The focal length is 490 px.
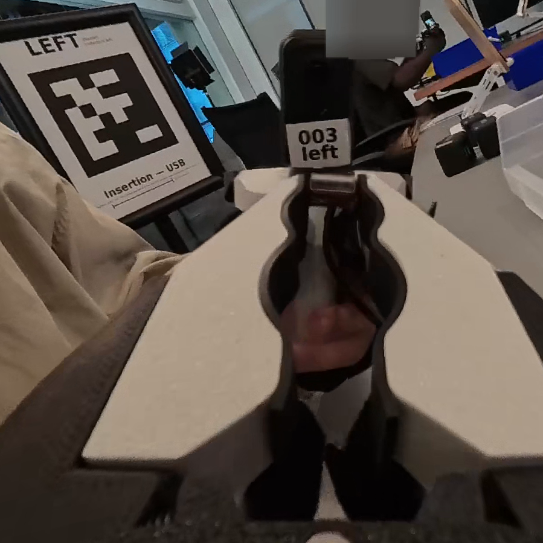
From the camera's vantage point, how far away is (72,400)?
7.8cm

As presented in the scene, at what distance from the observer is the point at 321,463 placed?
0.931 feet

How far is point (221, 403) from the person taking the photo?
7.4 cm

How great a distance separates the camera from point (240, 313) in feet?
0.289

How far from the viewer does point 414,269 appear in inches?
3.66

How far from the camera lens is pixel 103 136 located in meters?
0.707

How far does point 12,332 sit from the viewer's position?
1.050 ft

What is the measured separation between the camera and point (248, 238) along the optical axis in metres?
0.106

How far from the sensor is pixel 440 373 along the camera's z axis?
0.241 feet
